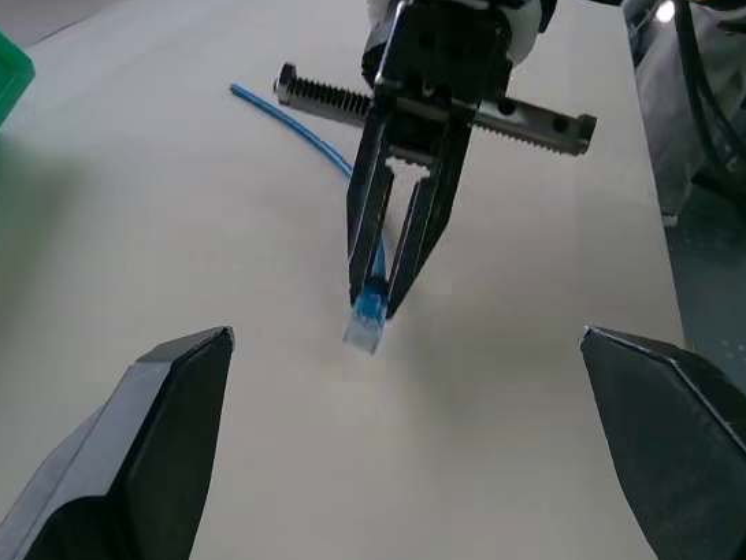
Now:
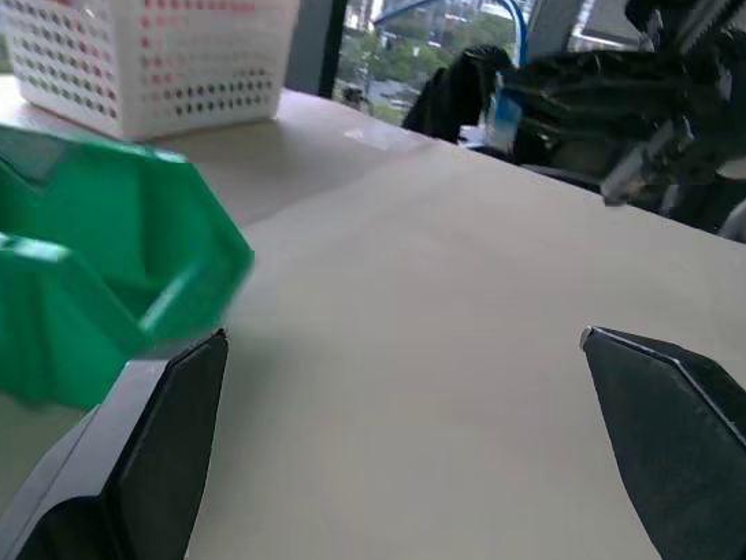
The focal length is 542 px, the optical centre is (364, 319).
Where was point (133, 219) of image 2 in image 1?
out of view
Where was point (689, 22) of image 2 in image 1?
out of view
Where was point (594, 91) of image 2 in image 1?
out of view
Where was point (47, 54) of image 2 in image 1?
out of view
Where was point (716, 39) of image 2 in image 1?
out of view
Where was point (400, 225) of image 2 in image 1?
[231, 22]
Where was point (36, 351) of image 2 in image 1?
out of view
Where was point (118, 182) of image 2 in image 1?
out of view
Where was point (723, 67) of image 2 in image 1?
out of view
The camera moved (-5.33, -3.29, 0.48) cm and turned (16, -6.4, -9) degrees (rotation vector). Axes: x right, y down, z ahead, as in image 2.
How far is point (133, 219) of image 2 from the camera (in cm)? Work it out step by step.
Match in image 1: out of view, so can't triangulate
Depth by eye ~ 27.0 cm
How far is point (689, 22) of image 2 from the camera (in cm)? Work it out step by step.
Match in image 1: out of view, so can't triangulate
Depth by eye ~ 23.1 cm
